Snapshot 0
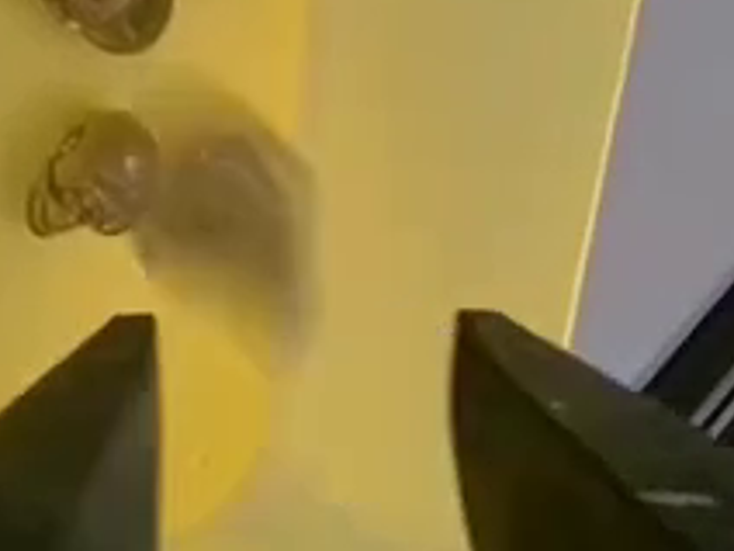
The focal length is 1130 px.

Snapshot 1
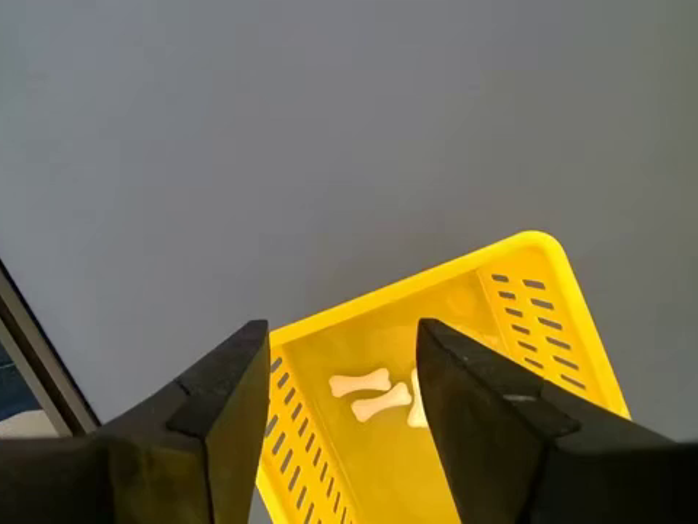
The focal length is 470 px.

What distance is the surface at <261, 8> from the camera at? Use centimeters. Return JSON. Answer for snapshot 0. {"answer_cm": 21.0}
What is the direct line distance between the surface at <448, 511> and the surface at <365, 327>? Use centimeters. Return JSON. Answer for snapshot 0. {"answer_cm": 3.9}
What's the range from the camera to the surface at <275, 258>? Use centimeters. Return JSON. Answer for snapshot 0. {"answer_cm": 23.6}
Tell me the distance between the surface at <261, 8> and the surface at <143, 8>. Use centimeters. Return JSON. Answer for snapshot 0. {"answer_cm": 3.3}
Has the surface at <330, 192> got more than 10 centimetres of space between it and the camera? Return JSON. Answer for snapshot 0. {"answer": true}
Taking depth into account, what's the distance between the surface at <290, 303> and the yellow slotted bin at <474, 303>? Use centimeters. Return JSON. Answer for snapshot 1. {"answer_cm": 7.7}
